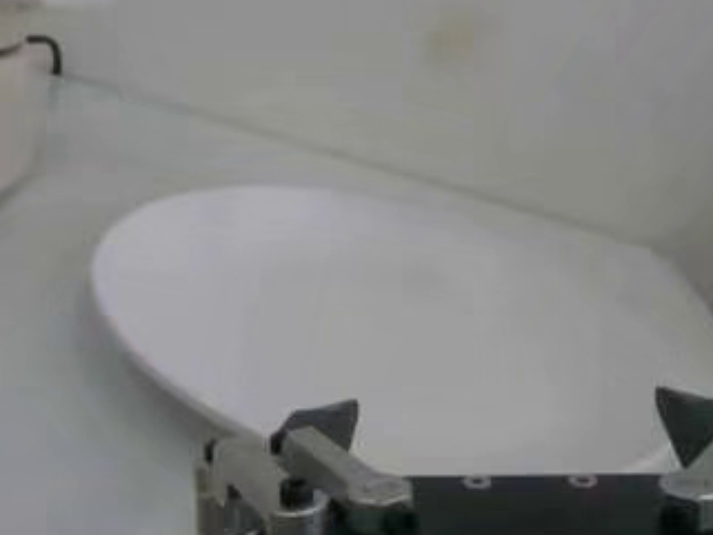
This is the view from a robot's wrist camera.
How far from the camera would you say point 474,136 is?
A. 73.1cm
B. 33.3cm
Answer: A.
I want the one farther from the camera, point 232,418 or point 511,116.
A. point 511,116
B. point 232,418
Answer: A.
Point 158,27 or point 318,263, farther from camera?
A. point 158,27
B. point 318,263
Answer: A.
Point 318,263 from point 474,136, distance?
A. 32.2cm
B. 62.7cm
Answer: A.
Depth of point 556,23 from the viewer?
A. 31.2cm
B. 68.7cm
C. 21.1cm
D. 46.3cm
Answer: B.
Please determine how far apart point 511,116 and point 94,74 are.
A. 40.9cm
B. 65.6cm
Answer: A.
